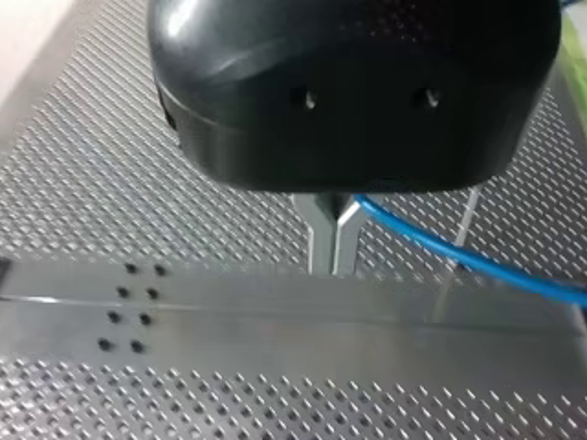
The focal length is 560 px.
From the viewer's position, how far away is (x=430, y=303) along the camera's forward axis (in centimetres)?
54.5

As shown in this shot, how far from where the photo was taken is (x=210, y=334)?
1.708ft

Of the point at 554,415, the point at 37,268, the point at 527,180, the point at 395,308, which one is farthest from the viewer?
the point at 527,180

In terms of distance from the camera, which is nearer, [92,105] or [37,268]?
[37,268]

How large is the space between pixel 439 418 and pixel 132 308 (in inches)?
11.82

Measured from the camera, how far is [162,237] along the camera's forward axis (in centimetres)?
60.8

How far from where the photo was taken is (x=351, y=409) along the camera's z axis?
471mm

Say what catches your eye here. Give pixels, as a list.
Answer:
- blue cable [487, 266]

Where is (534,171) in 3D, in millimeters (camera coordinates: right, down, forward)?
(292, -59, 682)

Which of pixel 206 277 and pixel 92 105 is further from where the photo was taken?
pixel 92 105

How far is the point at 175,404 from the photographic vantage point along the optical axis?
47.3cm

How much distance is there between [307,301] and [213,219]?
154 millimetres

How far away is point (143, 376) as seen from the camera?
0.490m

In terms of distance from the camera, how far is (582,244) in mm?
599

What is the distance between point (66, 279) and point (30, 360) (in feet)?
0.305

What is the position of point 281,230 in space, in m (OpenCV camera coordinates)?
(-0.013, 0.011, 0.617)

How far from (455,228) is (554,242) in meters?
0.104

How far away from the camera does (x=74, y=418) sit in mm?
464
